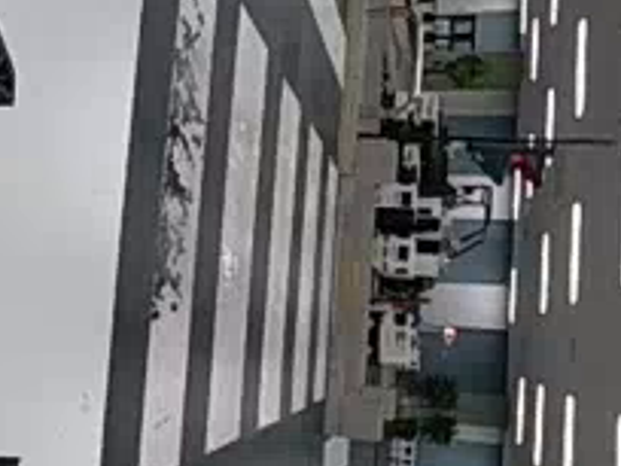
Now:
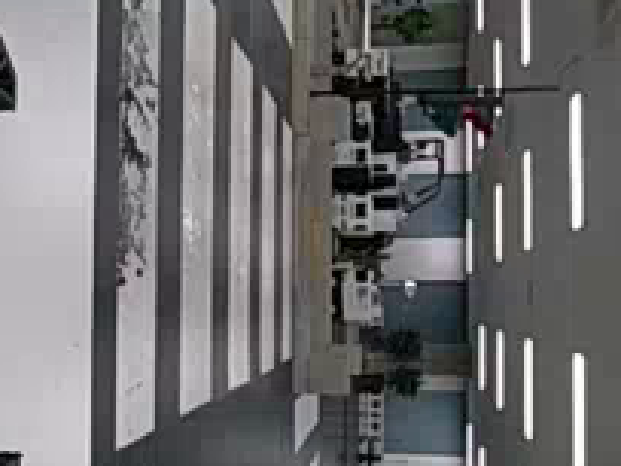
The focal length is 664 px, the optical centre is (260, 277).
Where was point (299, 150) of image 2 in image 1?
[344, 190]
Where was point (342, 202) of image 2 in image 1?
[384, 244]
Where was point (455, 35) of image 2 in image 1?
[507, 82]
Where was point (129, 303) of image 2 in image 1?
[161, 337]
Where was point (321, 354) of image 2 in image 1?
[354, 397]
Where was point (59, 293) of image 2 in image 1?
[72, 350]
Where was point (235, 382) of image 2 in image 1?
[265, 421]
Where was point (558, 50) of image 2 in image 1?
[613, 103]
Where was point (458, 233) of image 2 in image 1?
[501, 281]
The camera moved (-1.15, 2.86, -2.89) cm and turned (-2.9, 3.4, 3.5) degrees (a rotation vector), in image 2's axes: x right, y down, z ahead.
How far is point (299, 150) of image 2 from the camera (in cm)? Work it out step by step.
Same point in image 1: (344, 190)
Lens distortion: small
Without the rotation = (344, 190) rotated by (2.9, -3.4, -3.5) degrees = (298, 152)
Shift in y = 152 - 150 = 2 px, too small to triangulate
Depth ≈ 676.9 cm
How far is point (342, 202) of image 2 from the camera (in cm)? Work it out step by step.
Same point in image 1: (384, 244)
Lens distortion: small
Without the rotation = (384, 244) rotated by (2.9, -3.4, -3.5) degrees = (341, 204)
Shift in y = 204 - 202 = 2 px, too small to triangulate
Depth ≈ 910.8 cm
